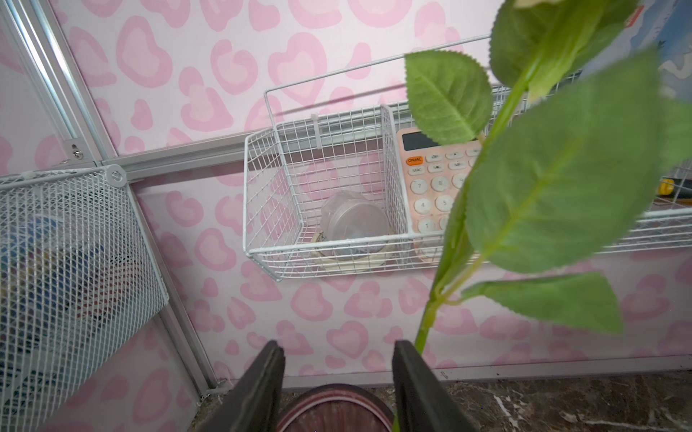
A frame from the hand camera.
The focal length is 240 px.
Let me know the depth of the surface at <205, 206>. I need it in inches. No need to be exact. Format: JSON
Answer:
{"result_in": 14}
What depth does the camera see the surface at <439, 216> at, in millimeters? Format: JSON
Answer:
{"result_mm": 222}
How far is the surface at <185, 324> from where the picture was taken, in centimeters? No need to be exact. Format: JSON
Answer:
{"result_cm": 43}
